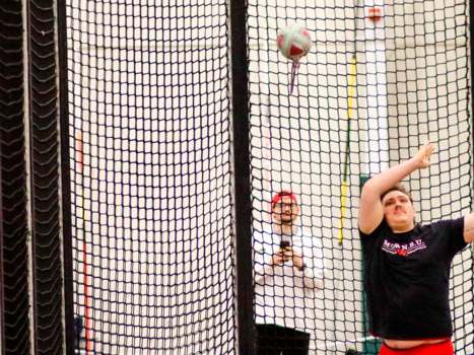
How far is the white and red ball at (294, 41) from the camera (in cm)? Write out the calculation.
Opposite edges: (294, 23), (294, 60)
Real span ≈ 22.3 cm
Span in the image = 60 − 23 = 37 px
Focal length ≈ 2550 px
Distance from the camera = focal length × real span ÷ span in the image = 2550 × 22.3 ÷ 37 = 1536.9 cm
